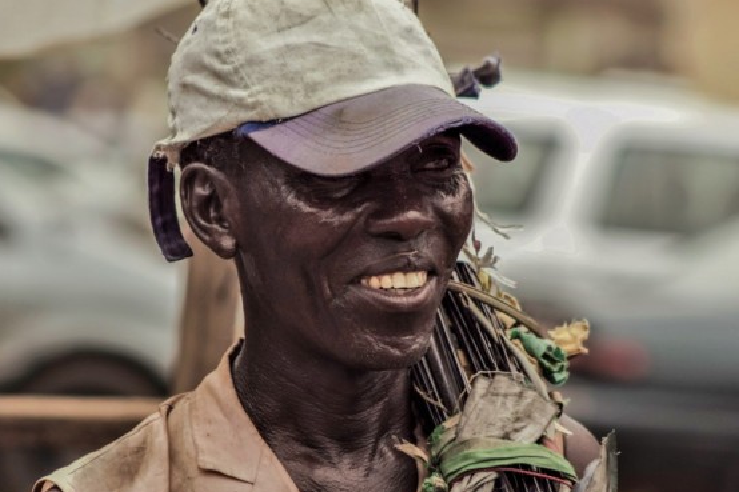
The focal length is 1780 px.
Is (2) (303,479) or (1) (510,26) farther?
(1) (510,26)

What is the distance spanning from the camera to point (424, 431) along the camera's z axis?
2526 mm

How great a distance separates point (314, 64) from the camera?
2.22 meters

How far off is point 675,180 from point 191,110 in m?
9.35

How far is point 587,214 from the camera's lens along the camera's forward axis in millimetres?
10951

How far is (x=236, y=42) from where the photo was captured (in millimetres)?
2249

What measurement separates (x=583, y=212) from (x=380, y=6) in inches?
344

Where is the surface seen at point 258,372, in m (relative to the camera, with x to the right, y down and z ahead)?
(-0.15, 0.17, 2.43)

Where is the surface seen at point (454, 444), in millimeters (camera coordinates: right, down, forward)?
(115, 270, 2413)

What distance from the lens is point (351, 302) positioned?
223cm

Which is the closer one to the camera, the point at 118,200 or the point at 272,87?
the point at 272,87

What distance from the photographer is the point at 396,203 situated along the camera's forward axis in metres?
2.23

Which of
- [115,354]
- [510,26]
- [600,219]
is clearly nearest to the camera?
[115,354]

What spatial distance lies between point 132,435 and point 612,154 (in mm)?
8995

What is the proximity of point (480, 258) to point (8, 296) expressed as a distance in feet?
21.1

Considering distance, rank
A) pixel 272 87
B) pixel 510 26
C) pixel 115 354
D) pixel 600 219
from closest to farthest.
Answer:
pixel 272 87
pixel 115 354
pixel 600 219
pixel 510 26

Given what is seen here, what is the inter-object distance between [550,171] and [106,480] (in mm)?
8837

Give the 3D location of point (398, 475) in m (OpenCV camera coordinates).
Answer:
(0.04, 0.32, 2.45)

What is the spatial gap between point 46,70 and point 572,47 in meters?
7.18

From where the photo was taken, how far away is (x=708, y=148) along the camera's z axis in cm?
1147

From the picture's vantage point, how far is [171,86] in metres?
2.36

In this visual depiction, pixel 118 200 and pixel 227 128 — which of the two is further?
pixel 118 200

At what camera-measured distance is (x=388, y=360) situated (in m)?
2.25
